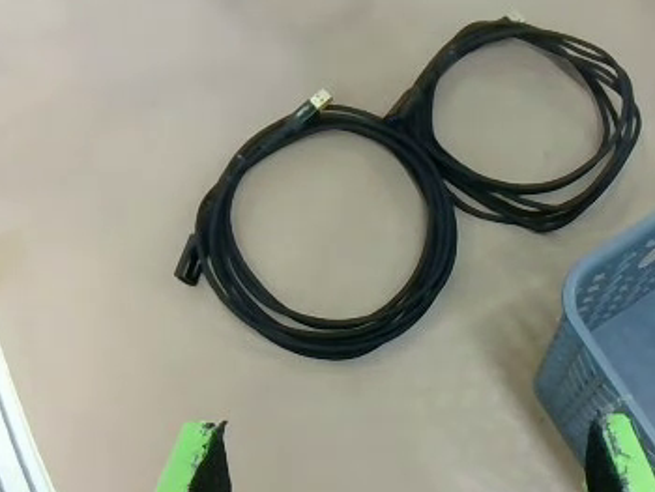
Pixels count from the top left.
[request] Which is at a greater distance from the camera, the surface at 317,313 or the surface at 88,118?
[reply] The surface at 88,118.
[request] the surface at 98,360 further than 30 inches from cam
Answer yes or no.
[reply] No.
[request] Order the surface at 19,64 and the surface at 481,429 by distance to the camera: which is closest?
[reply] The surface at 481,429.
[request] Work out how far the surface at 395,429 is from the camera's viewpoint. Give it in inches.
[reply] About 15.0 inches.
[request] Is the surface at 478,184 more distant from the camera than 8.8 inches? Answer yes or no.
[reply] Yes.
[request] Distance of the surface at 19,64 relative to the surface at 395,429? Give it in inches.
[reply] About 17.1 inches.
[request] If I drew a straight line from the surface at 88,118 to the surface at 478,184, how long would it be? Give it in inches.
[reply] About 11.7 inches.
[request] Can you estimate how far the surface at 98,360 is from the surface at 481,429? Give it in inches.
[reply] About 9.5 inches.
